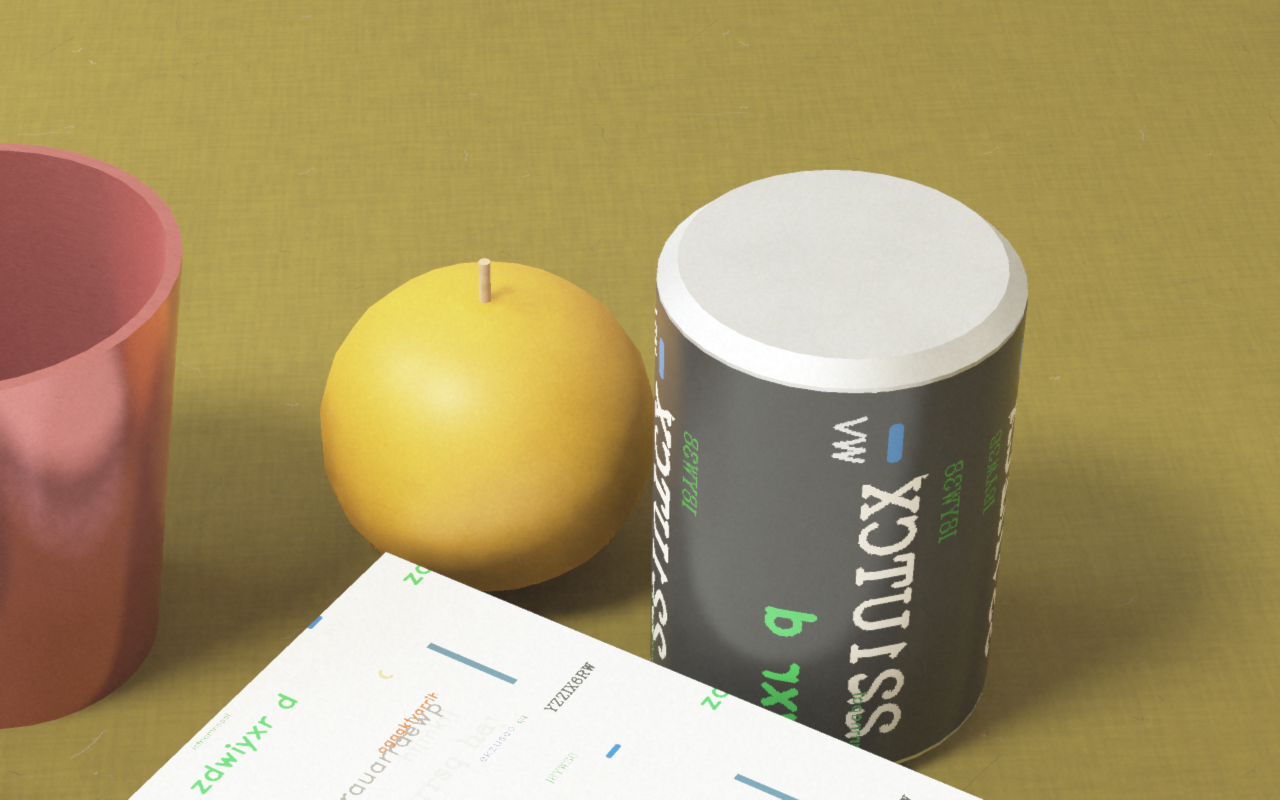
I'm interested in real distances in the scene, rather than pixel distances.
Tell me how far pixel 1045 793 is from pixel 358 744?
146mm

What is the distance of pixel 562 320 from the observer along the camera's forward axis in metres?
0.644

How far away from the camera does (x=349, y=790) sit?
23.00 inches

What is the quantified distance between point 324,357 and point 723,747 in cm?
19.5

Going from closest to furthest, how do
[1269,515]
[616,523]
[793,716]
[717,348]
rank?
[717,348] < [793,716] < [616,523] < [1269,515]

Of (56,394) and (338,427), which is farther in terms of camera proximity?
(338,427)

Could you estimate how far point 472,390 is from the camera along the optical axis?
63.0 cm

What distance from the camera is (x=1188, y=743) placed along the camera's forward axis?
2.090 feet

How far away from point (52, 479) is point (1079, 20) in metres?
0.404

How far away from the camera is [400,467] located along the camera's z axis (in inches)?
24.94

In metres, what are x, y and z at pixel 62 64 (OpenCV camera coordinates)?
(-0.167, -0.097, 0.856)

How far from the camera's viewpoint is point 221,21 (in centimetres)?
87.6

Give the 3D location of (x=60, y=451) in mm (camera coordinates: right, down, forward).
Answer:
(-115, 10, 586)

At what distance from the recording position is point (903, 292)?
579 mm

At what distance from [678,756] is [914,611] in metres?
0.056

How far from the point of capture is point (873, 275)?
22.97 inches

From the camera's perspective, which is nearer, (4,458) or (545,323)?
(4,458)
